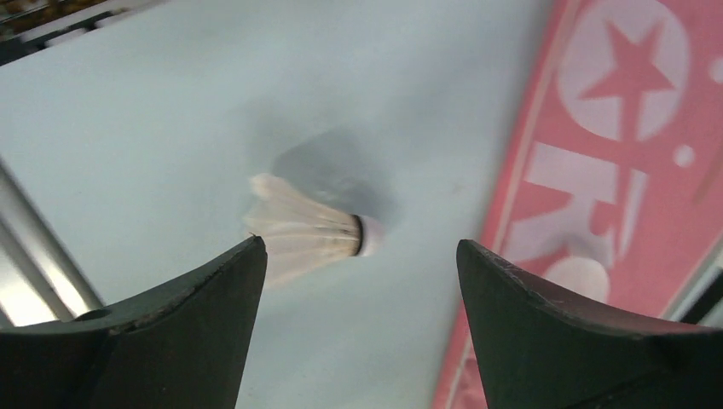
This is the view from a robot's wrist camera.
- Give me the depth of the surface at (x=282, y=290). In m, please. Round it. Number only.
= 0.24
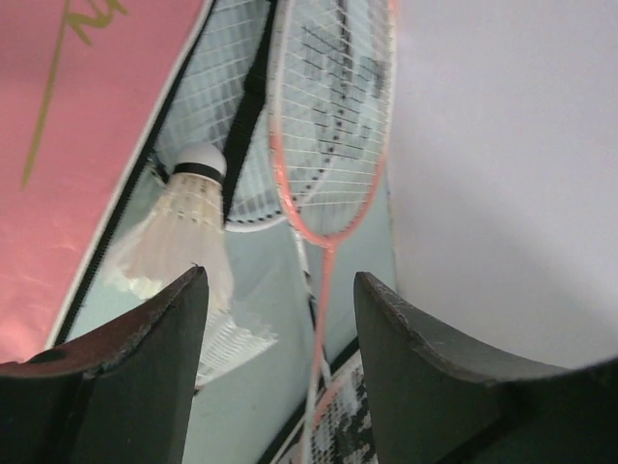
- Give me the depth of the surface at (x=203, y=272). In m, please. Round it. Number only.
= 0.15
